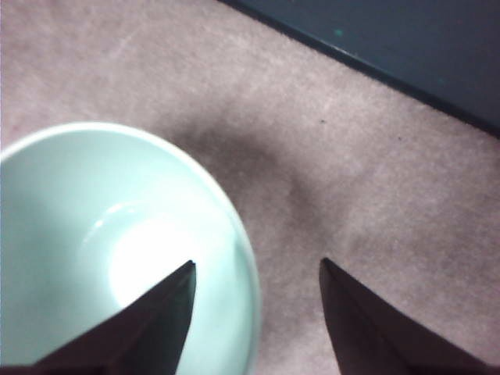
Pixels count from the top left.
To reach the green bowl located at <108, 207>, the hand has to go left.
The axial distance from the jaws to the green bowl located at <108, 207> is 5 centimetres.
